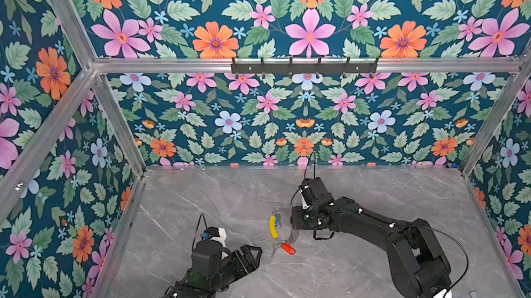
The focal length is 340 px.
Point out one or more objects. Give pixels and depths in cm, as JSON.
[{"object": "black hook rail", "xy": [319, 68], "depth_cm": 93.4}]
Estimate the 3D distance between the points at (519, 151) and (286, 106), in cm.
70.1
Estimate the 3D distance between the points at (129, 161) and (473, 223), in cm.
117.3
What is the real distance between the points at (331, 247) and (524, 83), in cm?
72.3
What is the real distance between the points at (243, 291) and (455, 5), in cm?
91.3
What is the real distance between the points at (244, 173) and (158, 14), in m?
0.548
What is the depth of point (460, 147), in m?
1.209
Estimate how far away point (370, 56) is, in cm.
95.1
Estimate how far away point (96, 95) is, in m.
1.002
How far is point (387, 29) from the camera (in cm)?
88.8
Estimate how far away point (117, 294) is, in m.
0.929
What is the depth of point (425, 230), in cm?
63.5
